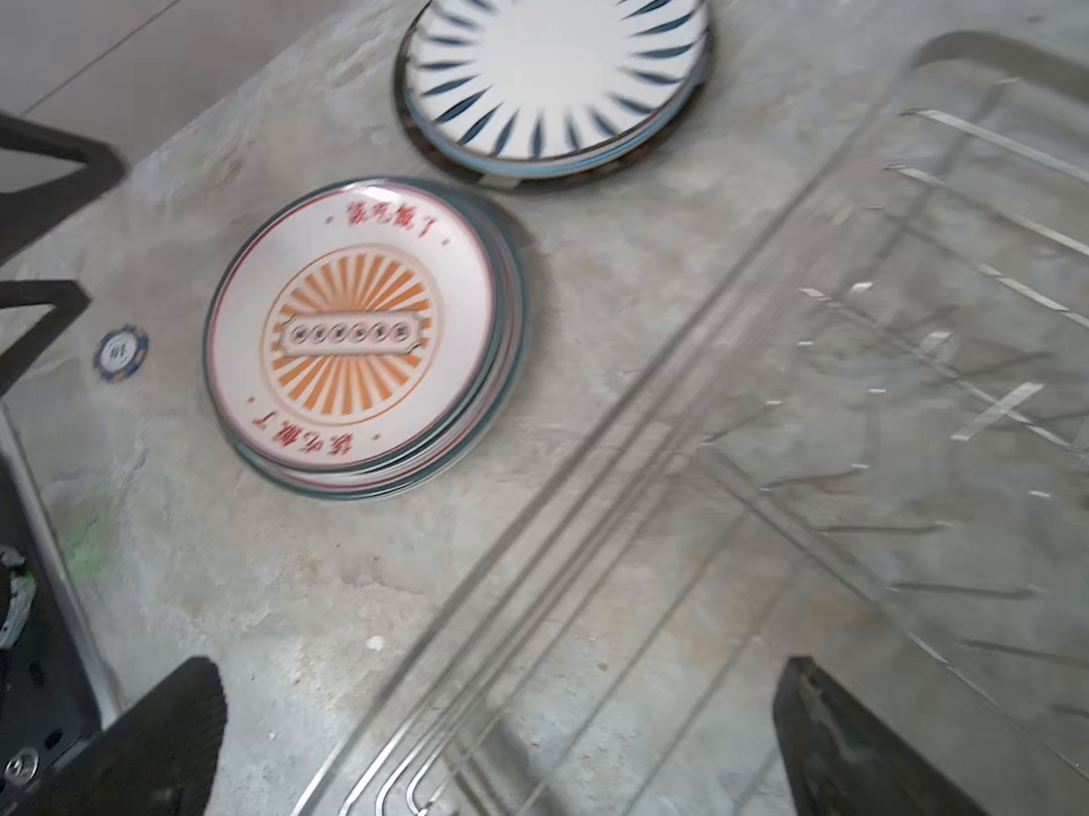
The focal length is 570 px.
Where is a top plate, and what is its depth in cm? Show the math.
Position in the image: (555, 46)
Endpoints: (407, 58), (705, 38)
Size in pixels = √((705 − 407)² + (58 − 38)²) = 299 px
Physical size ≈ 21.3 cm
Distance = focal length × physical size / size in pixels = 570 × 21.3 / 299 = 40.6 cm
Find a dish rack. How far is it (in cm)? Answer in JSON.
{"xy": [956, 465], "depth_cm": 28.1}
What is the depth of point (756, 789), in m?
0.248
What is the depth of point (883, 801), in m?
0.067
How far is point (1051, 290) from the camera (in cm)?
30.5
